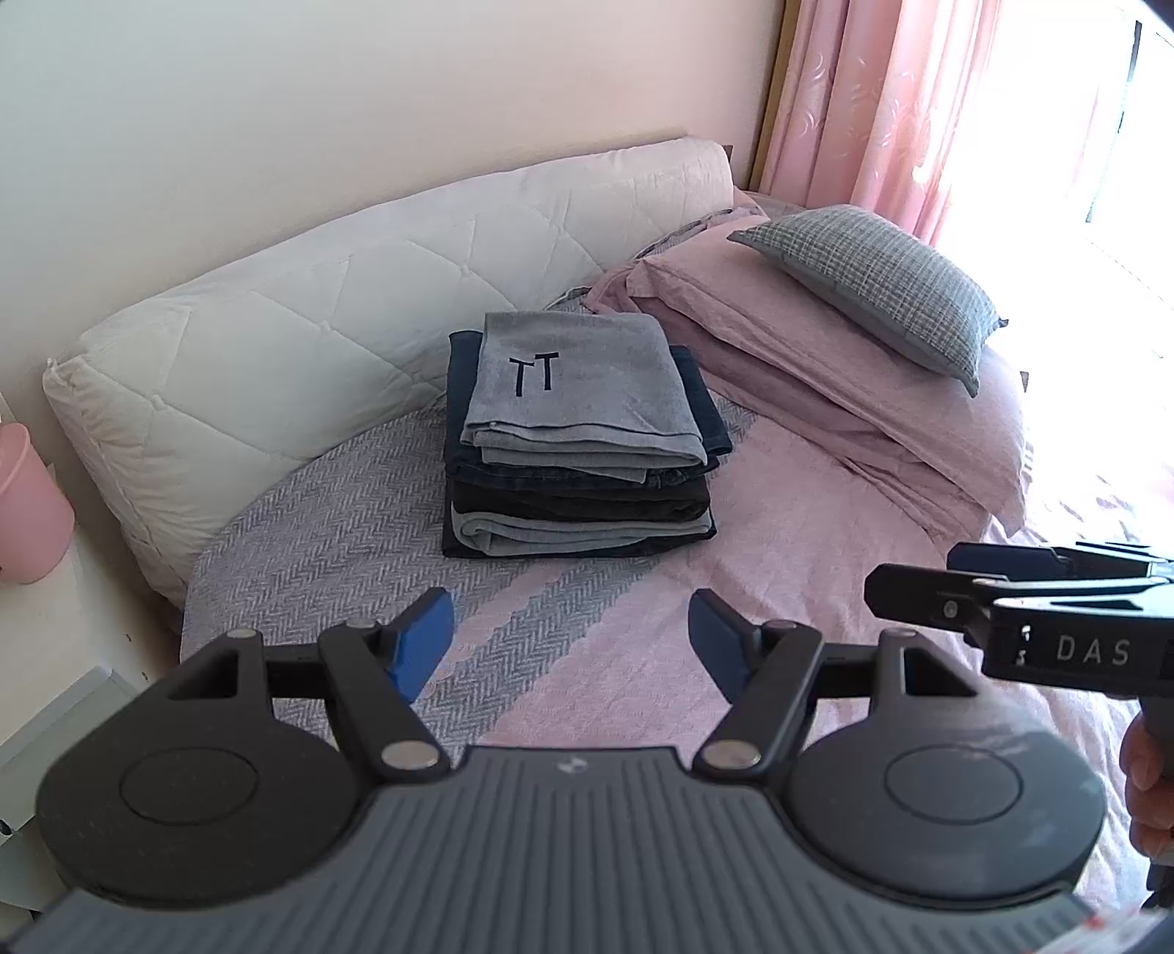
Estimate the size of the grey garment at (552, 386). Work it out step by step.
Actual size ≈ 23.4 cm
Opposite edges: (478, 377), (687, 404)
Size in the image = √((687 − 478)² + (404 − 377)²) = 211 px
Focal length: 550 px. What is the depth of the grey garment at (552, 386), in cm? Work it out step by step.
Distance from the camera = focal length × actual size / size in the image = 550 × 23.4 / 211 = 61.0 cm
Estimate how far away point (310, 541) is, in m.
0.575
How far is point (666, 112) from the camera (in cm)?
121.2
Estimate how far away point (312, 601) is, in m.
0.532
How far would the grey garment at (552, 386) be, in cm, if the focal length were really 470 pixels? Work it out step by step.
Distance from the camera = focal length × actual size / size in the image = 470 × 23.4 / 211 = 52.1 cm
